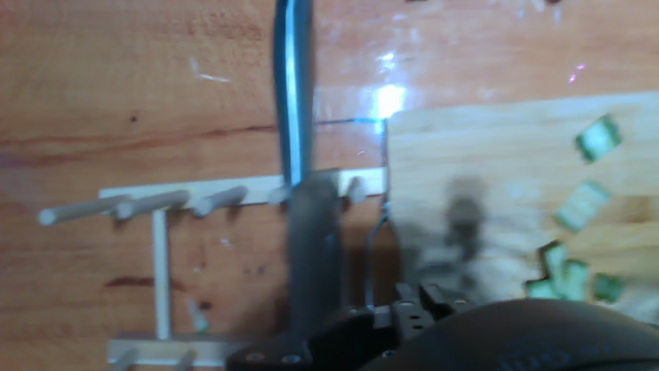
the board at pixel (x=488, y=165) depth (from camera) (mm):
340
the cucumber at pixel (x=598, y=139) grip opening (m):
0.030
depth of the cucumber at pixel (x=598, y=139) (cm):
33.5
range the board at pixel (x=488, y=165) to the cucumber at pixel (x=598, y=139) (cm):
7.9
